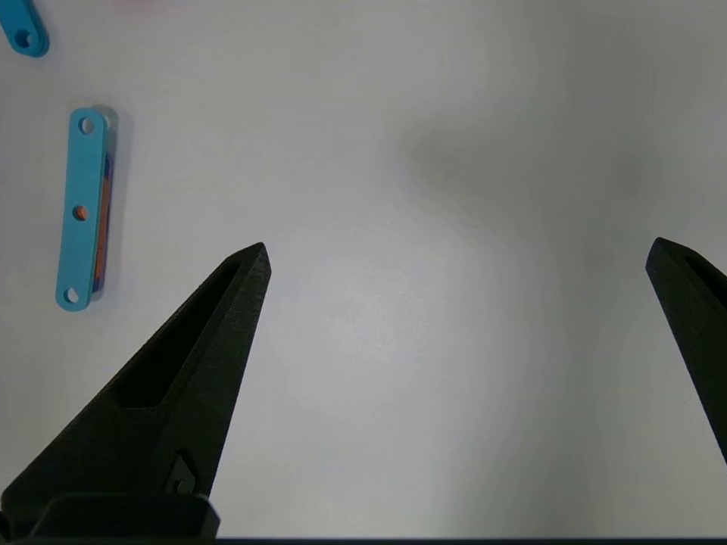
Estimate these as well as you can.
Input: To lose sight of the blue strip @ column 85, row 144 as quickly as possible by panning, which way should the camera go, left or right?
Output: right
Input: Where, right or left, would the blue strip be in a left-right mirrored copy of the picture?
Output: right
